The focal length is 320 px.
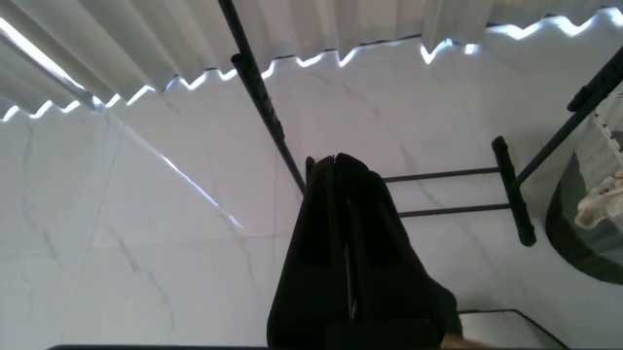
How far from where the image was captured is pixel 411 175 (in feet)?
3.950

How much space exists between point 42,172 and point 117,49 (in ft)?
2.317

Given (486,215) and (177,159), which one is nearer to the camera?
(486,215)

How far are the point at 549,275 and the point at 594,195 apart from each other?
441 mm

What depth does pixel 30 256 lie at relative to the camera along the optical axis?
4.205 ft

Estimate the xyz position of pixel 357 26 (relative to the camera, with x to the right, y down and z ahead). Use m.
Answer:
(0.211, -0.654, 1.379)

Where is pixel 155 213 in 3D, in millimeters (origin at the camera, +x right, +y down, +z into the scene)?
(-631, 152, 1296)

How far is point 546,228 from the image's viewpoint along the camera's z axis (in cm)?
104.1

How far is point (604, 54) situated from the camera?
1.287 metres

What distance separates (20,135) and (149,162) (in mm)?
764

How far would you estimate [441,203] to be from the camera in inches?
45.03

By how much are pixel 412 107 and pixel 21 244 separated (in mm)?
1733

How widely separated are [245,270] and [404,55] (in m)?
1.155

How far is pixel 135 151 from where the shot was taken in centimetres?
144.3

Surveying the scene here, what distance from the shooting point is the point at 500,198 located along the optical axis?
3.669 feet

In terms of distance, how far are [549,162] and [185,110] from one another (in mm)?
1520

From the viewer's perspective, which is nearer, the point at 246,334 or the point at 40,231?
the point at 246,334

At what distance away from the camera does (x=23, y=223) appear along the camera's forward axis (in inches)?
53.68

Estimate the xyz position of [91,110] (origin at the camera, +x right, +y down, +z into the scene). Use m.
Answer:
(-1.090, -0.331, 1.573)

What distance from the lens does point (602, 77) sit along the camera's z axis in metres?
0.656
